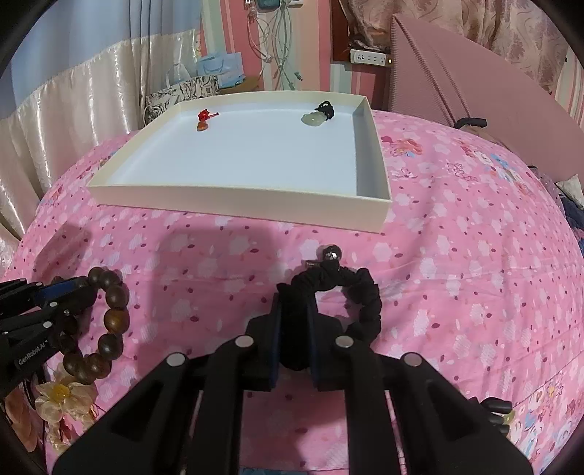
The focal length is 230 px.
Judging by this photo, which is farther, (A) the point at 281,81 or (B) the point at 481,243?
(A) the point at 281,81

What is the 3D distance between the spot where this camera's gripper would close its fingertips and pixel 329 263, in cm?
3.2

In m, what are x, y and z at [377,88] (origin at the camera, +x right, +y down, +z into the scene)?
(0.372, -0.656, 0.772)

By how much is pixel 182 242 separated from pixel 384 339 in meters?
0.16

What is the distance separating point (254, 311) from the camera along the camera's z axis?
0.13 meters

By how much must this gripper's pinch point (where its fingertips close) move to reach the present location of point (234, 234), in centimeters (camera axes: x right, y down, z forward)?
(-4.5, -4.0, 4.0)

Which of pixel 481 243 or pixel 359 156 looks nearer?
pixel 481 243

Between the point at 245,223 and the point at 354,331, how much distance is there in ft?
0.37

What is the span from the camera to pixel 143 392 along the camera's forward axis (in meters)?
0.04

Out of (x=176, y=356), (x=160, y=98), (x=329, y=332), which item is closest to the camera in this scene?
(x=176, y=356)

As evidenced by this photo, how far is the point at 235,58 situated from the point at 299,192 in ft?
3.06

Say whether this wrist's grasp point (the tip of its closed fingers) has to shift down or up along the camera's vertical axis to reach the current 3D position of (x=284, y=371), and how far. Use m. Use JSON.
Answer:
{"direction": "down", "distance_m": 0.035}

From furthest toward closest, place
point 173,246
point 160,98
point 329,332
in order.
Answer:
1. point 160,98
2. point 173,246
3. point 329,332

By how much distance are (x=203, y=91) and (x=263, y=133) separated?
1.448 feet

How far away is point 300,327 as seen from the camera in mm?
106

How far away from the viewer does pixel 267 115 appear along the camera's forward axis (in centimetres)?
30.6

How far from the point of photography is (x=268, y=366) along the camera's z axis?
65mm

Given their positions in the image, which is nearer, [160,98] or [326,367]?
[326,367]

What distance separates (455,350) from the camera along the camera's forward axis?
0.335 ft

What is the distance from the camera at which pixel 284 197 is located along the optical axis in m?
0.15

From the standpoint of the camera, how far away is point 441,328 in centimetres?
11.2

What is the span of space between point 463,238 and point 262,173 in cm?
19.6

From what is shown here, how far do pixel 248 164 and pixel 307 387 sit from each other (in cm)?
20.6

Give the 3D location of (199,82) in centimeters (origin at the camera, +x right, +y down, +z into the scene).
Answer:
(-26.6, -45.0, 48.8)

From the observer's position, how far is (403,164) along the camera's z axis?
21.5 centimetres

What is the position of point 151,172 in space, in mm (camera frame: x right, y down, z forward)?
(-179, -85, 237)

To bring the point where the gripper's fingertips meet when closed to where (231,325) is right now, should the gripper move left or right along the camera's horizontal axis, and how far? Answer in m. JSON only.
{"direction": "left", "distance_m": 0.038}
